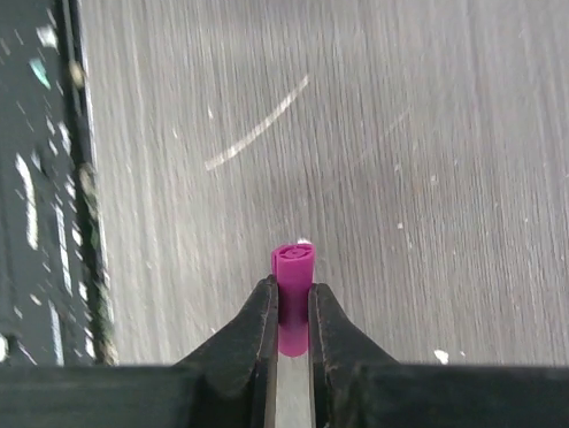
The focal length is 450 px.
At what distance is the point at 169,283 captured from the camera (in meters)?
0.260

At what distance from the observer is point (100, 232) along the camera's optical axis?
260 millimetres

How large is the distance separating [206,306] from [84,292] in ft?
0.228

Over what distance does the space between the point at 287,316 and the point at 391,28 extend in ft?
0.664

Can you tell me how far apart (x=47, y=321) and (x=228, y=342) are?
0.209 metres

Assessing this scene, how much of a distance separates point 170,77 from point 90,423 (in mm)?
256

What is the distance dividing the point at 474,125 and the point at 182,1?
0.186 m

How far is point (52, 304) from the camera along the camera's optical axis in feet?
0.843

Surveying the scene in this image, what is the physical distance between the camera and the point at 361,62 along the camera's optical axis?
0.268 m

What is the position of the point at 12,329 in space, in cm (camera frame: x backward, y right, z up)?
(-25.5, -15.4, -6.5)

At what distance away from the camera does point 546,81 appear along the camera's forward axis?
0.271 meters

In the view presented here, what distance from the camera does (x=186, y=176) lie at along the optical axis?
262 mm

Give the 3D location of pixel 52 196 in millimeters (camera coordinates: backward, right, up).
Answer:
(-259, -131, 10)

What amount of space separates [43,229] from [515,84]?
29.0 cm

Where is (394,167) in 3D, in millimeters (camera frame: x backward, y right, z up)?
(-266, 65, 27)

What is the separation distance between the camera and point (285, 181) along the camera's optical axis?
264 mm

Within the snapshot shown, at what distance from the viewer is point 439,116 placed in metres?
0.268

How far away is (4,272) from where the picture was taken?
0.840ft
